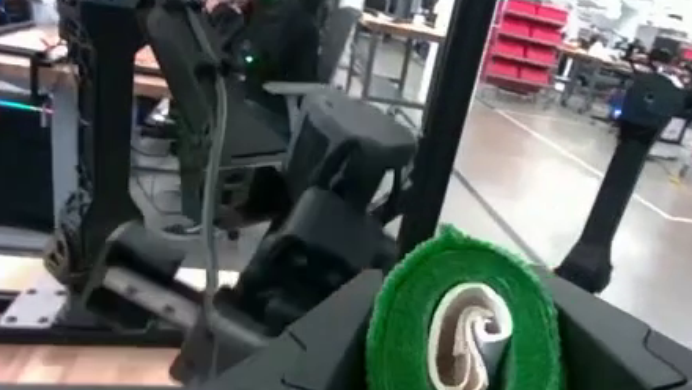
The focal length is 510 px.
Could you estimate how much farther the spot at (636, 2) is from the camera than the tight green coil @ (466, 357)? Use inches. Number only. Answer: 165.9
Could you estimate how much farther the spot at (634, 14) is from the camera than the spot at (263, 192)? Use inches. Number only. Answer: 156.4
Could you estimate how much farther the spot at (331, 184) is from the camera than the spot at (667, 340)? Use inches. Number only. Answer: 8.8
Could you estimate how much farther the spot at (282, 257) is from the camera than the spot at (486, 381)? Use inches. Number only. Answer: 7.2
